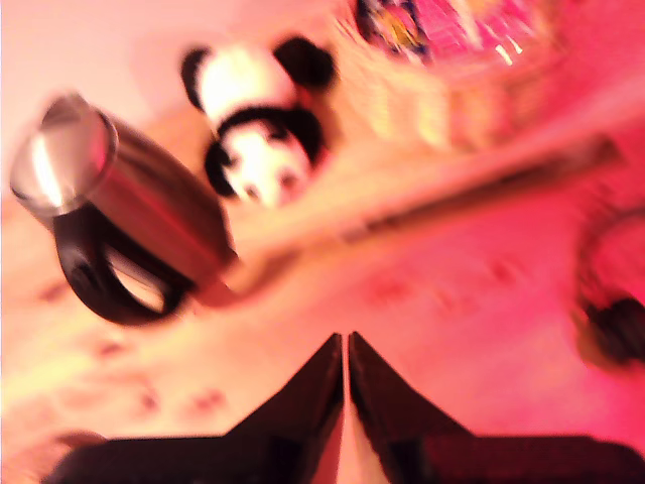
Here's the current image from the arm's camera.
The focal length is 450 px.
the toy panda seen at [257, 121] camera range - 40.5 cm
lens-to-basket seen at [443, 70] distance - 31.0 cm
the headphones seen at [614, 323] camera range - 43.2 cm
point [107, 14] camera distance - 54.3 cm
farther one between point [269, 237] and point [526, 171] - point [526, 171]
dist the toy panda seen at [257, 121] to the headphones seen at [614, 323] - 38.0 cm
